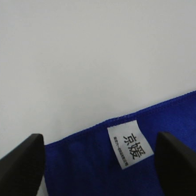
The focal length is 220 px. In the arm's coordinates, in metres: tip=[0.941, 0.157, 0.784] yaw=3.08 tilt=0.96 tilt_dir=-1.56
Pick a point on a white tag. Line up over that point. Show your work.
White tag: at (127, 144)
Going straight down, the gripper lands at: (103, 172)
Error right in the picture ≈ 0.020 m
Error up in the picture ≈ 0.021 m
Picture right, in the arm's axes = (cos(yaw), sin(yaw)) = (cos(3.08), sin(3.08)) = (-0.998, 0.062)
Picture up, in the arm's axes = (-sin(yaw), cos(yaw)) = (-0.062, -0.998)
Move = error right × picture right + error up × picture up = 0.020 × (-0.998, 0.062) + 0.021 × (-0.062, -0.998) = (-0.021, -0.020) m
New position = tip + move = (0.941, 0.157) + (-0.021, -0.020) = (0.920, 0.137) m
Distance to move = √((-0.021)² + (-0.020)²) = 0.029 m
Lined up to begin with (within 0.02 m)? 0.029 ≥ 0.02, so no
